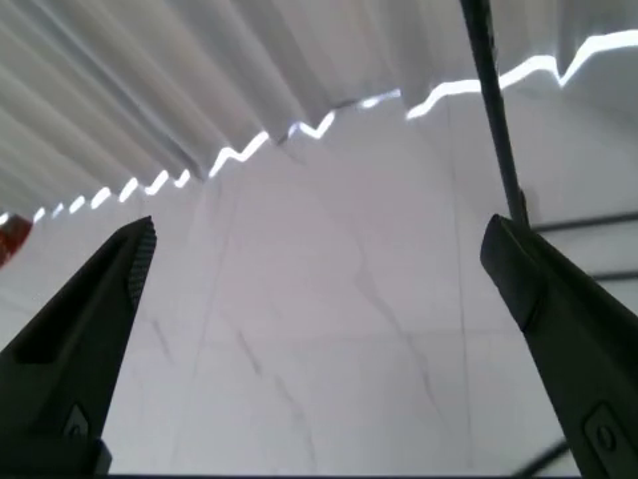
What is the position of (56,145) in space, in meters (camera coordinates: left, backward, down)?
(1.098, -1.694, -0.392)

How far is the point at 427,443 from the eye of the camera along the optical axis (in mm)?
966

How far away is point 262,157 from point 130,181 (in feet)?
2.209

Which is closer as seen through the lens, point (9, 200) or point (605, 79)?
point (605, 79)

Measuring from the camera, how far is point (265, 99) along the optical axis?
1.473 m

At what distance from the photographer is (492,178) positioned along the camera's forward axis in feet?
4.016

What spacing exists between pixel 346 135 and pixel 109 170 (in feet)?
3.487

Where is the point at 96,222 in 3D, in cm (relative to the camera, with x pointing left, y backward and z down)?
(107.7, -197.8, -8.0)

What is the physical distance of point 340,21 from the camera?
124.7 cm

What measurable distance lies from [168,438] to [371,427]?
2.067 feet

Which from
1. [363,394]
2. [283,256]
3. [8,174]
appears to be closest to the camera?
[363,394]

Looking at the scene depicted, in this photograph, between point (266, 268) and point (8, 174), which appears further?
point (8, 174)

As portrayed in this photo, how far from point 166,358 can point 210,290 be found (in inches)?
10.59

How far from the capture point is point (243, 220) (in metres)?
1.571

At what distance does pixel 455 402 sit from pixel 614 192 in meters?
0.628

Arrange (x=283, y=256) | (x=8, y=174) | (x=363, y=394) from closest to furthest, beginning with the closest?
1. (x=363, y=394)
2. (x=283, y=256)
3. (x=8, y=174)

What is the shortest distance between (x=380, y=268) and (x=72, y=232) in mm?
1611

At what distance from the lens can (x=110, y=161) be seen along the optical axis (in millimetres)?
1771

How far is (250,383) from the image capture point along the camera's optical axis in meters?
1.225

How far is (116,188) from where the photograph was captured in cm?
196.1

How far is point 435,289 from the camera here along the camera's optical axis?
114.5cm

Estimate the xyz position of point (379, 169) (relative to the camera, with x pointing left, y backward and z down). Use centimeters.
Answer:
(-19.0, -141.8, -22.6)

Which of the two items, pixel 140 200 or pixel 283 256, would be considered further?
pixel 140 200
